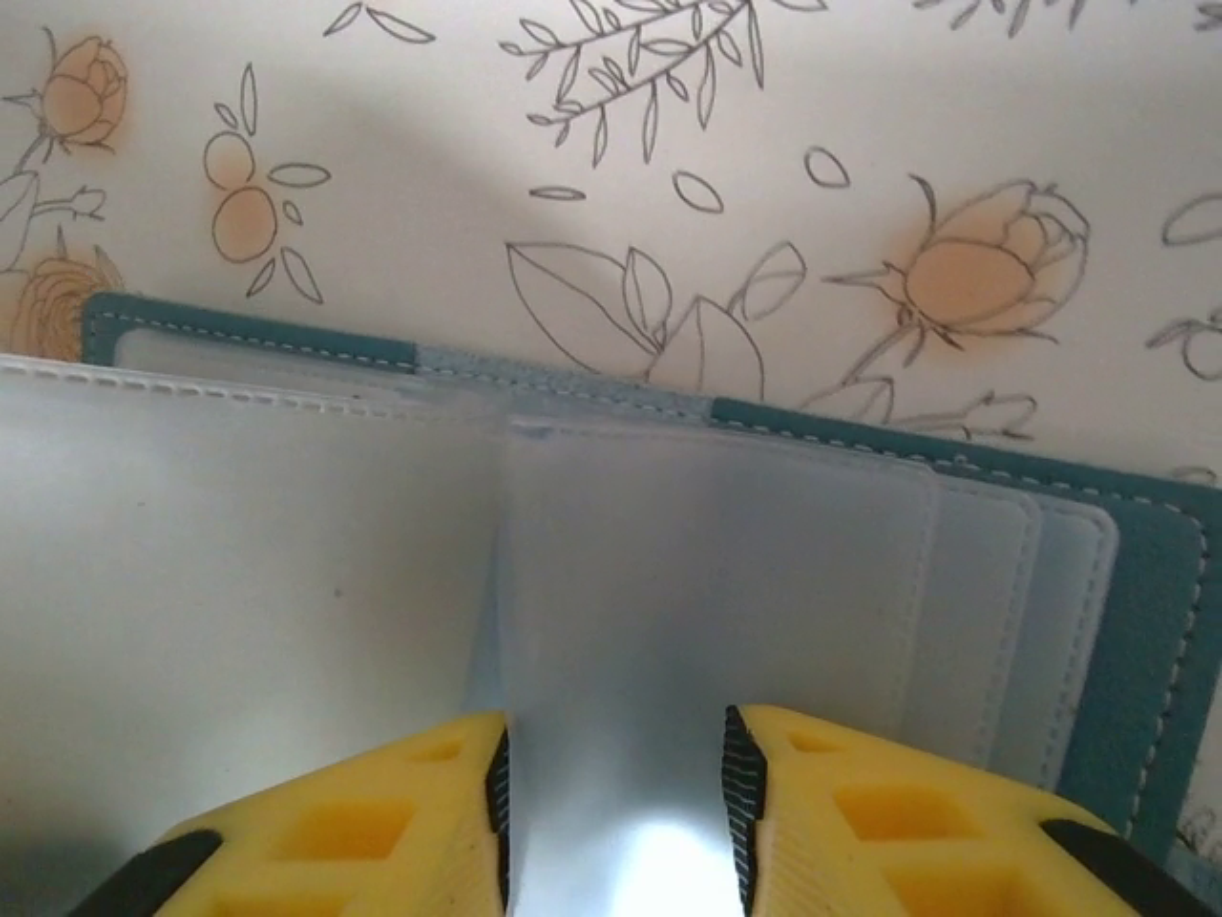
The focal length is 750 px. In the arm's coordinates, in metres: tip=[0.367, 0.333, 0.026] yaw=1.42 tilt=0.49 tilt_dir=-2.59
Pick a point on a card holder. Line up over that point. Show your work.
Card holder: at (1154, 631)
Where the gripper would land: (627, 740)
Gap right in the image ≈ 0.058 m
Gap up in the image ≈ 0.016 m
Image right, in the arm's axes = (cos(yaw), sin(yaw)) = (cos(1.42), sin(1.42)) = (0.150, 0.989)
Image up, in the arm's axes = (-sin(yaw), cos(yaw)) = (-0.989, 0.150)
Move = gap right × image right + gap up × image up = 0.058 × (0.150, 0.989) + 0.016 × (-0.989, 0.150) = (-0.007, 0.060) m
Goal = tip + move = (0.367, 0.333) + (-0.007, 0.060) = (0.360, 0.393) m
Length of the move = √((-0.007)² + 0.060²) = 0.060 m
Lined up before the move (within 0.02 m)? 0.060 ≥ 0.02, so no
